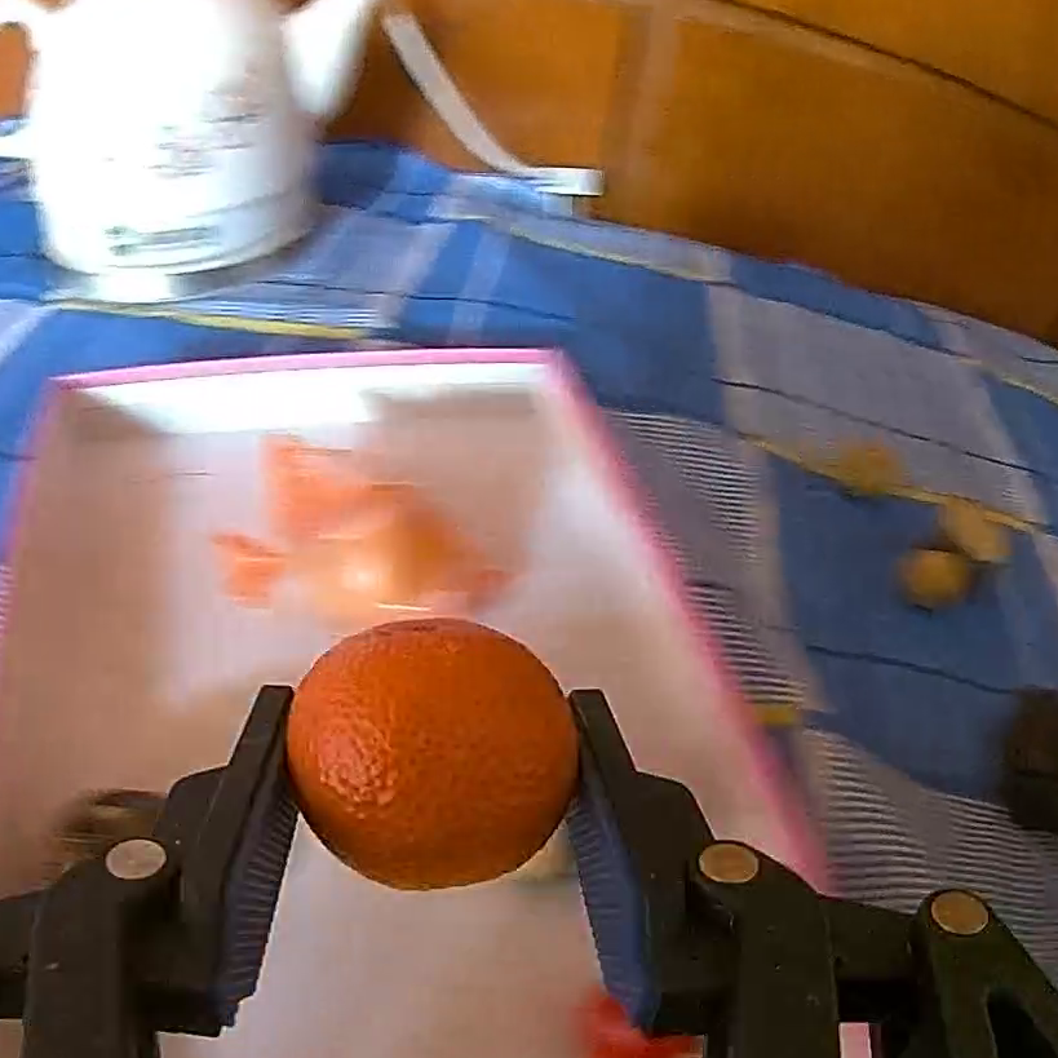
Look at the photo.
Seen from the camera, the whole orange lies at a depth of 0.096 m.
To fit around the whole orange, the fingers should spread 0.038 m.
